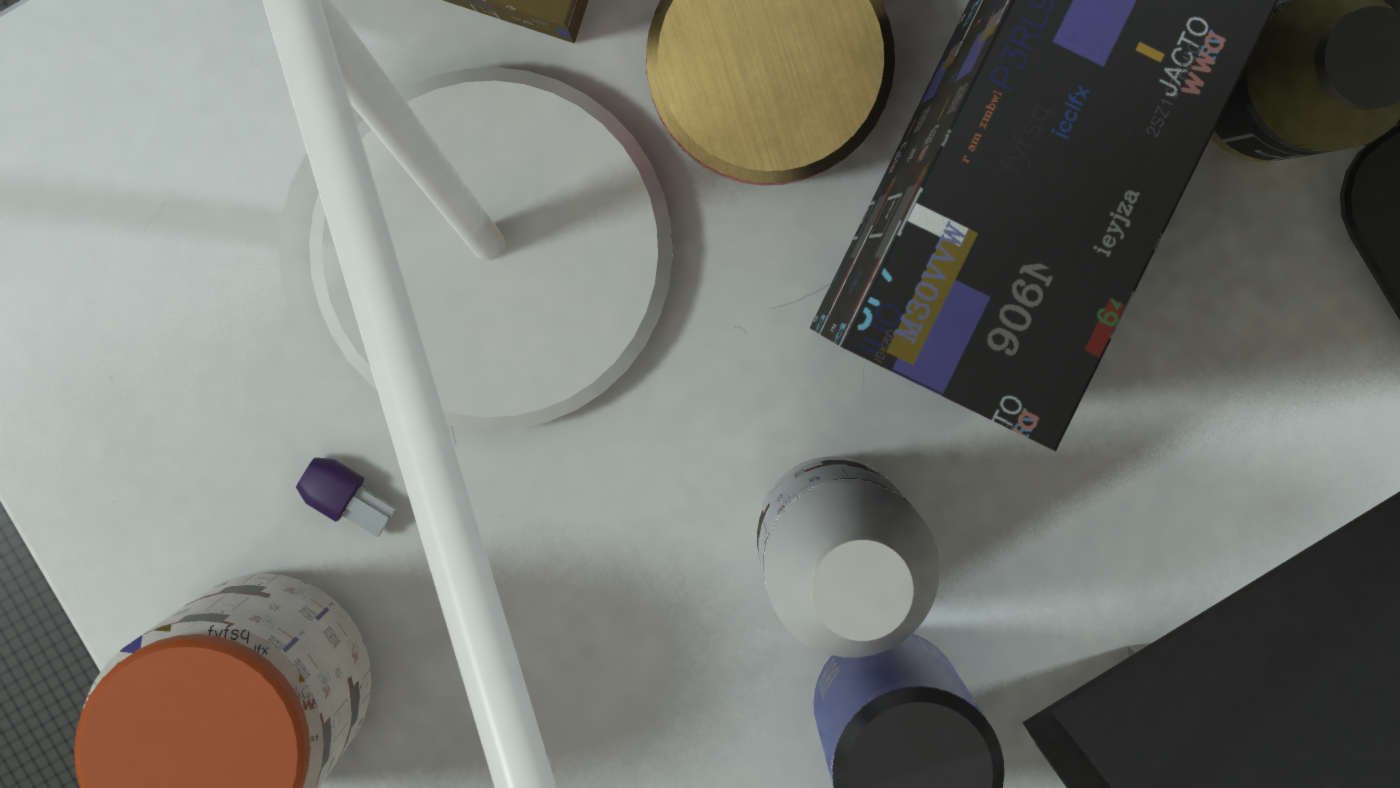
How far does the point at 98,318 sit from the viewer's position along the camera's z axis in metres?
0.936

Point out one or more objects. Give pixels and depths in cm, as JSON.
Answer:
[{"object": "jar", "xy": [229, 693], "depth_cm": 79.4}, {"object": "bottle", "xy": [1316, 82], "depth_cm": 80.1}]

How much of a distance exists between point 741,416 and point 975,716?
0.171 m

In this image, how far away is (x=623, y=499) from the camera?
0.940m

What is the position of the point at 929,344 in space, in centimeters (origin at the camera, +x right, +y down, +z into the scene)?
(6.4, -1.4, 73.3)

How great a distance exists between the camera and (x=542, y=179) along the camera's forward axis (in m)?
0.916

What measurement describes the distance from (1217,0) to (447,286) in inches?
12.06

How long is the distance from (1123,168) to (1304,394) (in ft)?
0.781

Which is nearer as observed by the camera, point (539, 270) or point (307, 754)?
point (307, 754)

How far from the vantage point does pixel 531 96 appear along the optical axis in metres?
0.915

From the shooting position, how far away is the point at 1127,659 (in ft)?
2.614

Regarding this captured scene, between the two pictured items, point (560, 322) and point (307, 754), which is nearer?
point (307, 754)

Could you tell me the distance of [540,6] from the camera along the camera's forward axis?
86.1 centimetres

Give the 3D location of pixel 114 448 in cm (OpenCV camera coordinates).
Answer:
(-20.8, 1.9, 93.8)

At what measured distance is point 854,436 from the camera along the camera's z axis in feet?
3.081

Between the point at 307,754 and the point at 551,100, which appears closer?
the point at 307,754

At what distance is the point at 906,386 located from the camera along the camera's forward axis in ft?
3.078

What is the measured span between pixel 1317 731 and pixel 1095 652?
1.063ft
